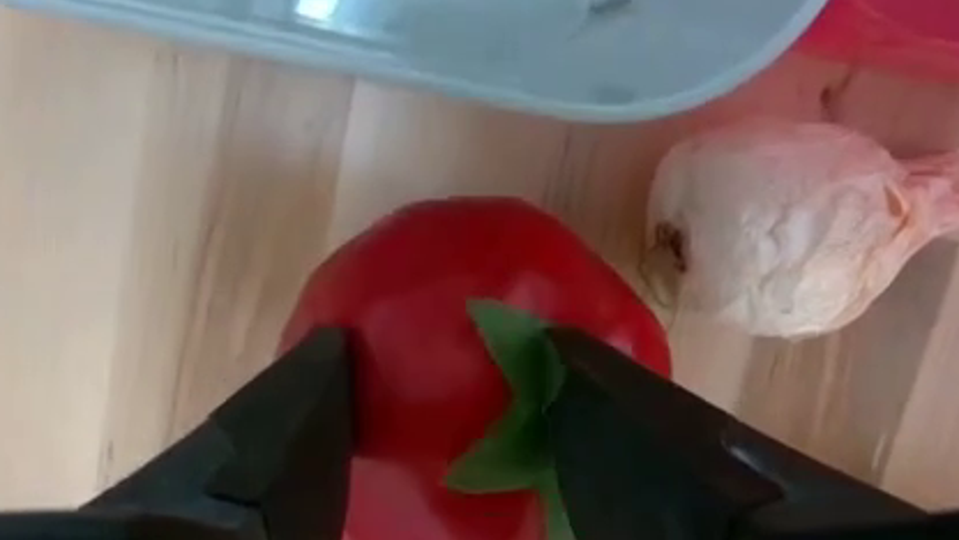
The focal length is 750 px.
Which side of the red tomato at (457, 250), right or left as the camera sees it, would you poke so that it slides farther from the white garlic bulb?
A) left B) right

B

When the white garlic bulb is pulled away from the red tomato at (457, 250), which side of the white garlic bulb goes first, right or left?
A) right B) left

A

